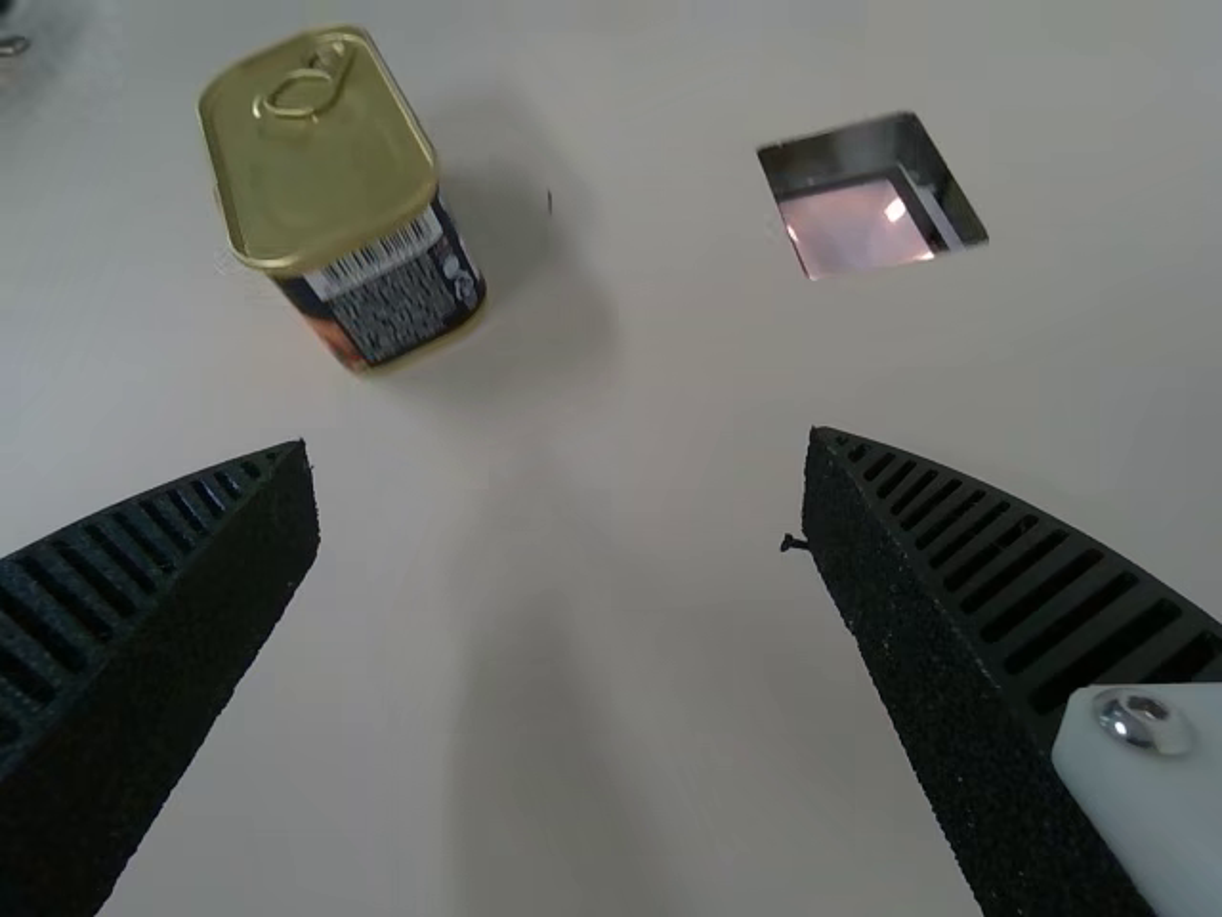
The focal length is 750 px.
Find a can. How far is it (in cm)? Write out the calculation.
Location: (325, 161)
Opposite edges: (231, 246), (434, 159)
Size in the image = sqrt((434 - 231)**2 + (246 - 159)**2) = 221 px
Actual size ~ 5.6 cm
Distance = focal length * actual size / size in the image = 750 * 5.6 / 221 = 19.0 cm
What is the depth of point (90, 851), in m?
0.07
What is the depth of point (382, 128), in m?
0.20
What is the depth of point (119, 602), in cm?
8.0
